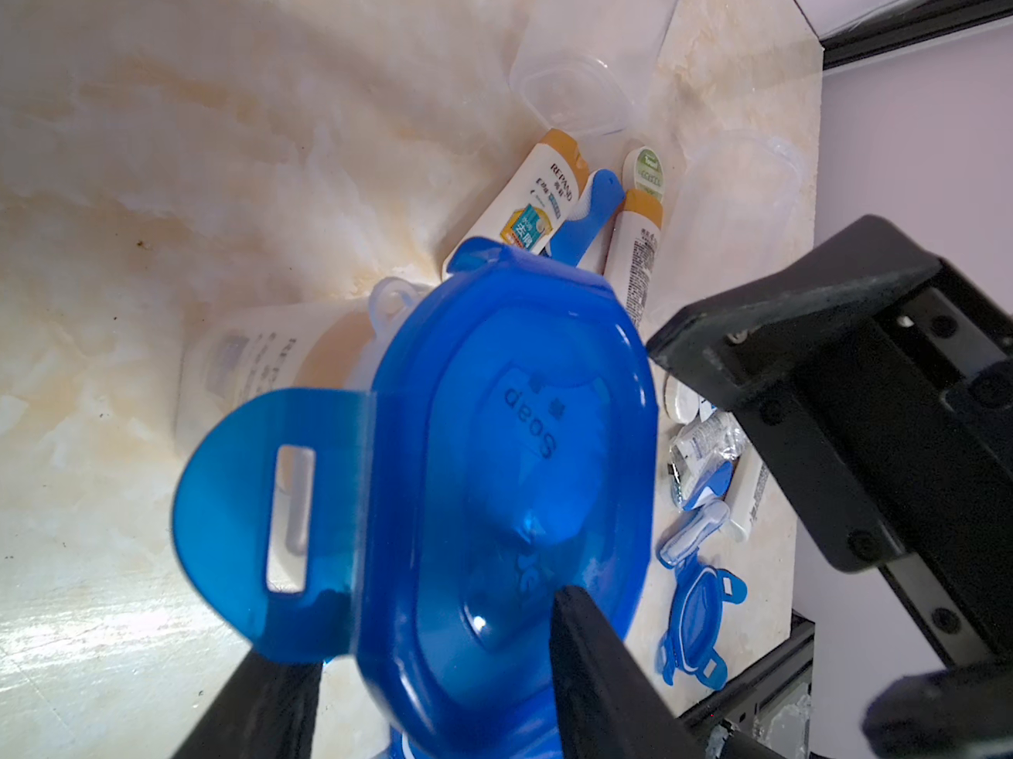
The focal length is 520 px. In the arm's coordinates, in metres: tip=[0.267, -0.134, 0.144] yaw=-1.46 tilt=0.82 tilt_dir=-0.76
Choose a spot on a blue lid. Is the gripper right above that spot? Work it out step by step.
Blue lid: at (500, 493)
Spot straight below the gripper: (431, 620)
Error right in the picture ~ 0.008 m
Error up in the picture ~ 0.022 m
Picture right, in the arm's axes = (cos(yaw), sin(yaw)) = (cos(-1.46), sin(-1.46)) = (0.111, -0.994)
Picture up, in the arm's axes = (-sin(yaw), cos(yaw)) = (0.994, 0.111)
Move = error right * picture right + error up * picture up = 0.008 * (0.111, -0.994) + 0.022 * (0.994, 0.111) = (0.023, -0.006) m
New position = tip + move = (0.267, -0.134) + (0.023, -0.006) = (0.290, -0.140) m
Distance to move = sqrt(0.023**2 + (-0.006)**2) = 0.024 m
Lined up (within 0.02 m)? 0.024 >= 0.02, so no
